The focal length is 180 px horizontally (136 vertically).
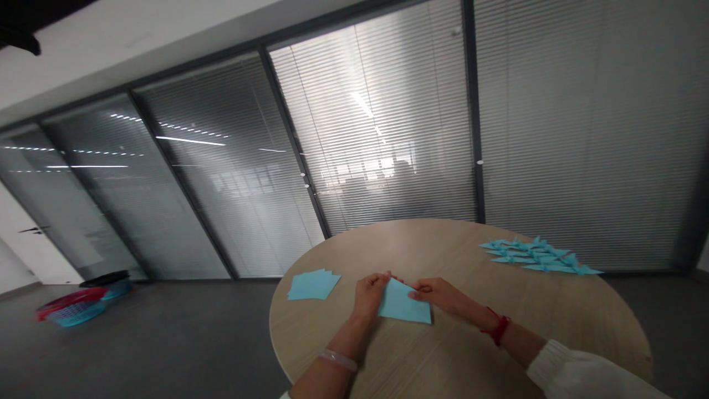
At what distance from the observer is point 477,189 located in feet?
3.460

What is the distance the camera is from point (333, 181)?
1354 mm

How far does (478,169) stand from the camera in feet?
3.325

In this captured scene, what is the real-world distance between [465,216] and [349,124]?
1092mm

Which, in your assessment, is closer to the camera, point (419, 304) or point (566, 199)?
point (419, 304)

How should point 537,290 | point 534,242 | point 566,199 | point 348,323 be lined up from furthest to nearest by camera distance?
1. point 566,199
2. point 534,242
3. point 537,290
4. point 348,323

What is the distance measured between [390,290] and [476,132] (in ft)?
3.781

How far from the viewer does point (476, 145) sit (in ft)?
3.258

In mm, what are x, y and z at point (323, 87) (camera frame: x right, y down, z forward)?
(-177, -882, 1070)

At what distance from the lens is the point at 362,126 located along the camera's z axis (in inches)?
43.11

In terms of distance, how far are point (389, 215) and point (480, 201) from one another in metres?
0.595

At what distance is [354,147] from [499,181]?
945 mm

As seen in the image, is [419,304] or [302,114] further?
[302,114]

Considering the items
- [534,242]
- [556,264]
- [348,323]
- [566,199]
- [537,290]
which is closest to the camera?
[348,323]

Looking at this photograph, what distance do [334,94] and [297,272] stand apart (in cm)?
125.0

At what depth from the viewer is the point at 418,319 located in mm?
321

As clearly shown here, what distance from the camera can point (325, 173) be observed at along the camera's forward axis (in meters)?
1.298

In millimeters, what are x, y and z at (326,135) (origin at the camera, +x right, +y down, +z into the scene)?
(-179, -551, 1173)

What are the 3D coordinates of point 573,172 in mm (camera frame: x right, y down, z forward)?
(1196, -196, 884)

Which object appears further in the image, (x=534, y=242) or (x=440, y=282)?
(x=534, y=242)

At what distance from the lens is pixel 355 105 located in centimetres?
108.2

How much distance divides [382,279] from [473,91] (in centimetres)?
122.6

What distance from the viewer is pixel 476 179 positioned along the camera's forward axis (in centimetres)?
104.2
